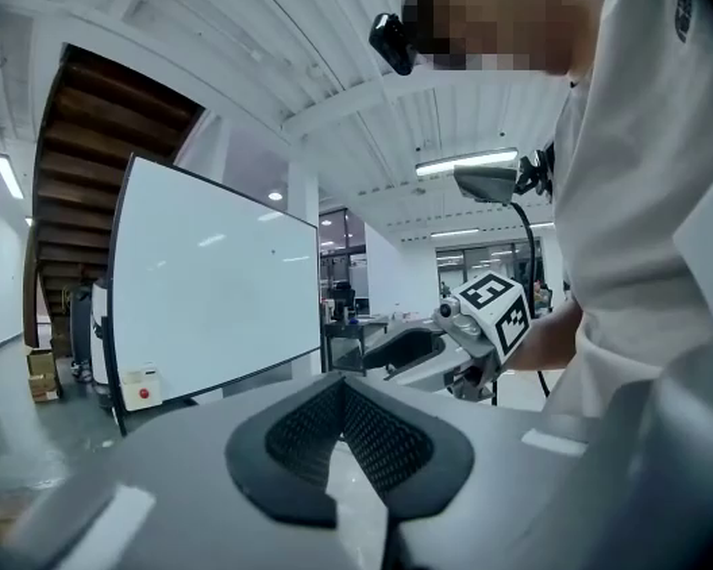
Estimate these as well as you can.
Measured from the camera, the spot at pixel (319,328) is 1.387m away.
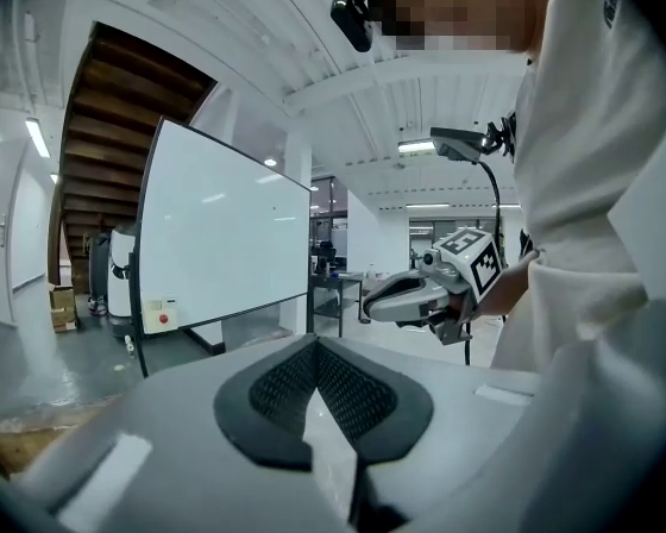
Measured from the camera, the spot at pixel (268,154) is 2.415m away.
